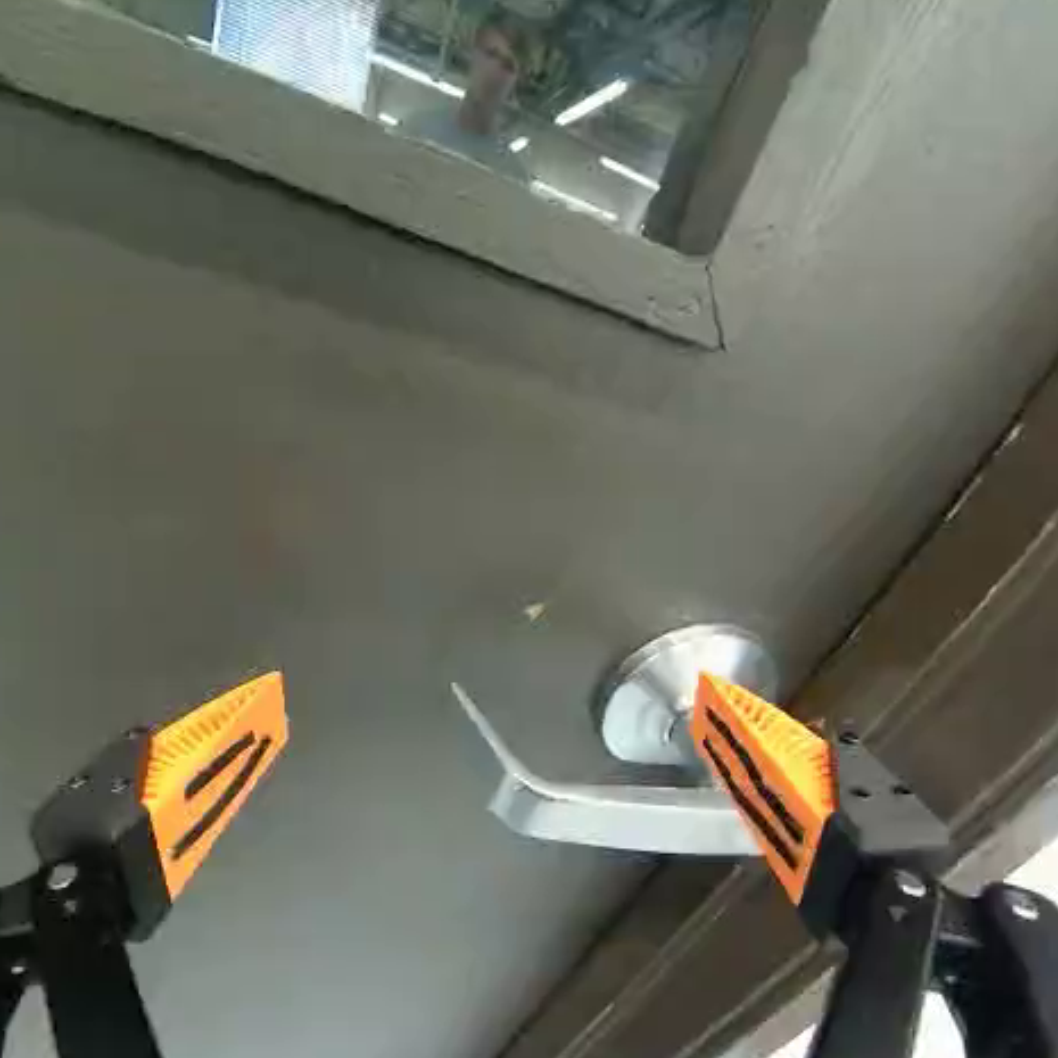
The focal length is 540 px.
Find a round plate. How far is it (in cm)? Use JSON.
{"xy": [647, 697], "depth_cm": 24.7}
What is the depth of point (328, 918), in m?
0.31
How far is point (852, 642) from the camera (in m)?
0.26
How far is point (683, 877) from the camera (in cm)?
32.6
